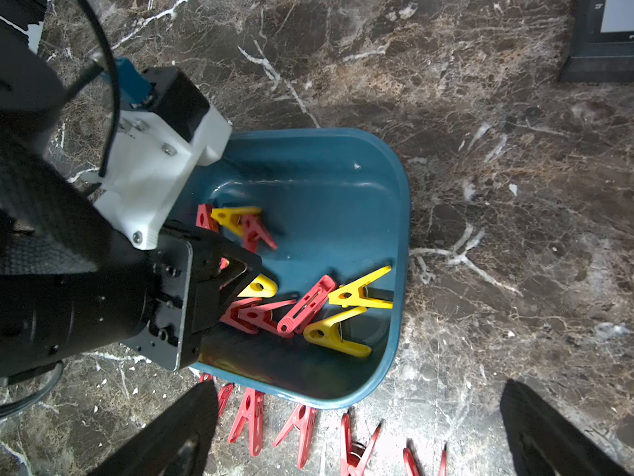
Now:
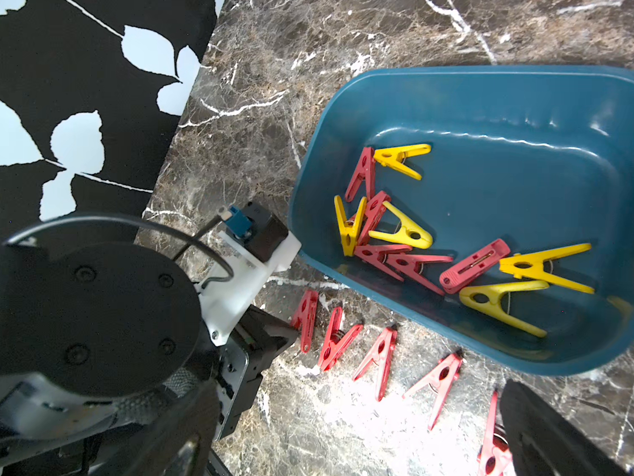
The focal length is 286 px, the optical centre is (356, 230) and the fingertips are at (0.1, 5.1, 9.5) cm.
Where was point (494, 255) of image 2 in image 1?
[322, 292]
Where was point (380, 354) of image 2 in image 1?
[248, 411]
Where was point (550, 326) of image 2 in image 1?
[374, 342]
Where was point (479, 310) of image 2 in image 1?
[319, 344]
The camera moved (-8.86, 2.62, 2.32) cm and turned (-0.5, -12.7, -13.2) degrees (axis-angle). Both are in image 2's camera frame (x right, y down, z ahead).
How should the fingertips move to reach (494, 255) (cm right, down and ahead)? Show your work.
Same point in image 1: (322, 292)
Lens distortion: small
With the camera's turn undone = (322, 292) rotated by (0.5, 12.7, 13.2) degrees = (372, 287)
Parallax in x = 372 - 494 = -122 px
Pixels from centre = 372 - 356 = 16 px
Depth = (focal length × move right - pixels from centre × move ahead) / parallax = (286 × (-8.86) - 16 × 2.32) / (-122) = (-2533.96 - 37.12) / (-122) = -2571.08 / (-122) = 21.1 cm
Right of the camera = (x - centre x) × depth / focal length = (494 - 356) × 21.1 / 286 = 10.2 cm
Down from the camera = (y - centre y) × depth / focal length = (255 - 230) × 21.1 / 286 = 1.8 cm
From the fingertips = (right, down, depth) - fingertips = (10.2, 1.8, 21.1) - (0.1, 5.1, 9.5) = (10.1, -3.3, 11.6) cm
Between the fingers? no
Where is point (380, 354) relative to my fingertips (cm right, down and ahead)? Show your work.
Same point in image 1: (248, 411)
Lens distortion: small
With the camera's turn undone = (248, 411) rotated by (0.5, 12.7, 13.2) degrees = (281, 375)
Parallax in x = 281 - 380 = -99 px
Pixels from centre = 281 - 356 = -75 px
Depth = (focal length × move right - pixels from centre × move ahead) / parallax = (286 × (-8.86) - (-75) × 2.32) / (-99) = (-2533.96 - (-174)) / (-99) = -2359.96 / (-99) = 23.8 cm
Right of the camera ≈ 1.9 cm
Down from the camera ≈ 9.6 cm
From the fingertips = (right, down, depth) - fingertips = (1.9, 9.6, 23.8) - (0.1, 5.1, 9.5) = (1.8, 4.5, 14.3) cm
Between the fingers? no
